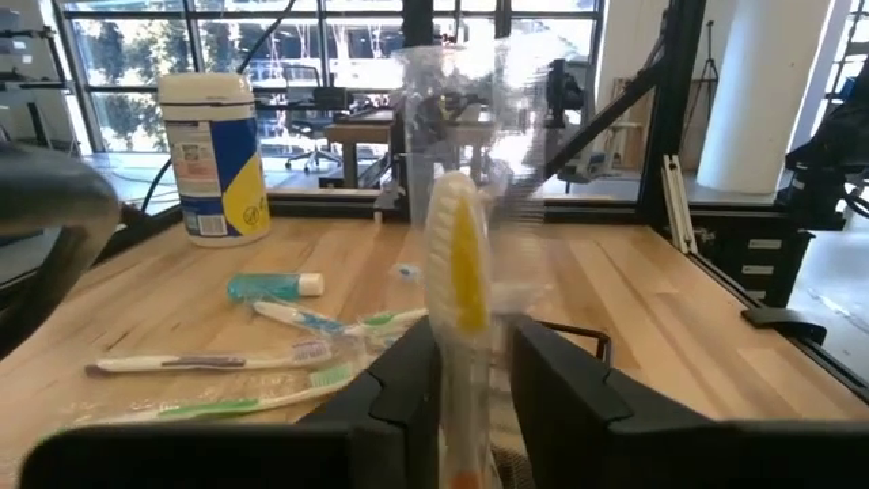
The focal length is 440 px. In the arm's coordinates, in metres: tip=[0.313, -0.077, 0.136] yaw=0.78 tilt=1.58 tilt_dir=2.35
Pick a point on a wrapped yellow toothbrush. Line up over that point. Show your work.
Wrapped yellow toothbrush: at (459, 272)
Going straight down, the gripper lands: below the picture
Gap right in the picture ≈ -0.006 m
Gap up in the picture ≈ -0.016 m (as if seen from straight overhead; perspective puts the point's pixel above the landing spot)
Picture right, in the arm's axes = (cos(yaw), sin(yaw)) = (cos(0.78), sin(0.78)) = (0.711, 0.703)
Picture up, in the arm's axes = (-sin(yaw), cos(yaw)) = (-0.703, 0.711)
Move = gap right * picture right + gap up * picture up = -0.006 * (0.711, 0.703) + (-0.016) * (-0.703, 0.711) = (0.007, -0.016) m
New position = tip + move = (0.313, -0.077) + (0.007, -0.016) = (0.320, -0.093) m
Length of the move = sqrt(0.007^2 + (-0.016)^2) = 0.017 m
Lined up to begin with (within 0.02 m)? 0.017 < 0.02, so yes
